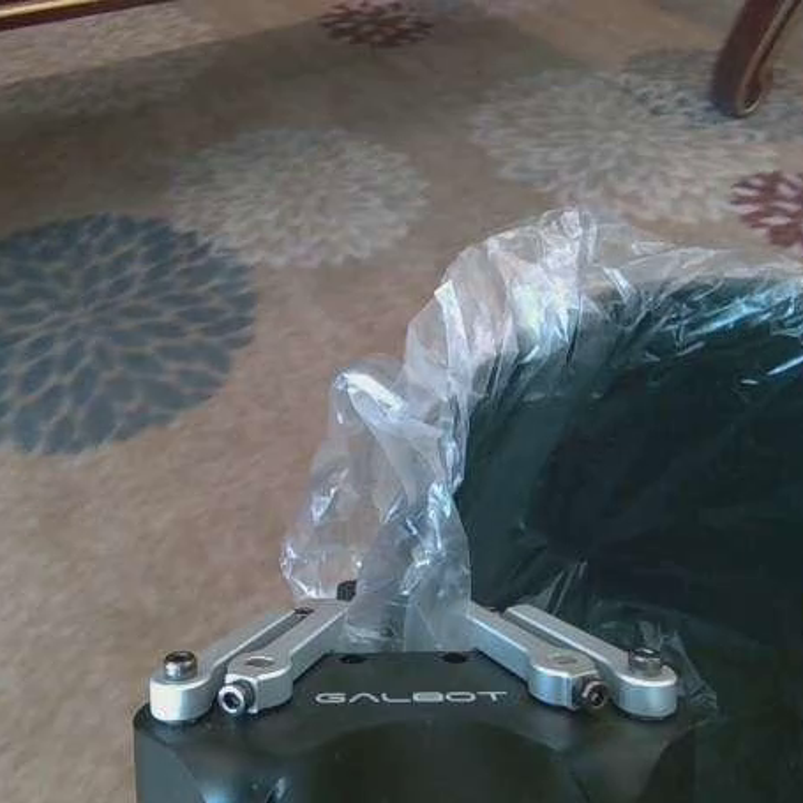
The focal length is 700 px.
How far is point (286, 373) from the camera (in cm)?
70.0
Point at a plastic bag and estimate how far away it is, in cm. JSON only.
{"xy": [491, 389], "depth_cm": 18.0}
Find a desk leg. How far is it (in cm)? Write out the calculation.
Position in the image: (752, 53)
Edges: (725, 40), (772, 61)
Apparent size = sqrt((772 - 725)^2 + (61 - 40)^2) = 51 px
Physical size ≈ 7.5 cm
Distance from the camera = focal length * physical size / apparent size = 700 * 7.5 / 51 = 102.9 cm
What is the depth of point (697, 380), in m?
0.212
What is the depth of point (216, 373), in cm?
69.6
